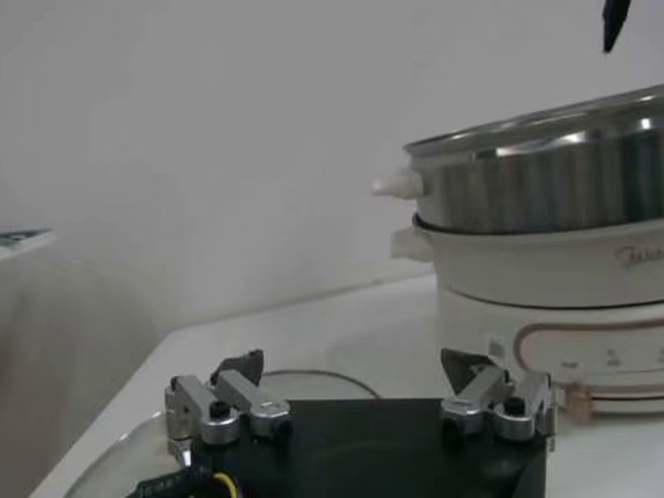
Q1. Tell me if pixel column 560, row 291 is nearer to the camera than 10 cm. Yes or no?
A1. no

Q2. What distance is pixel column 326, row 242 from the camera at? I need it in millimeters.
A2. roughly 734 mm

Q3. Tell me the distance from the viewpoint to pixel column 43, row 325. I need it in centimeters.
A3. roughly 77.4 cm

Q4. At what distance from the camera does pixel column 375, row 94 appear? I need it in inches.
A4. roughly 26.8 in

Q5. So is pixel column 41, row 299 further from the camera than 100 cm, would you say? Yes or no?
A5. no

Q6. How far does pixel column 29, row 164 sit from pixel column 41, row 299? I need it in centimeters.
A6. roughly 23.1 cm

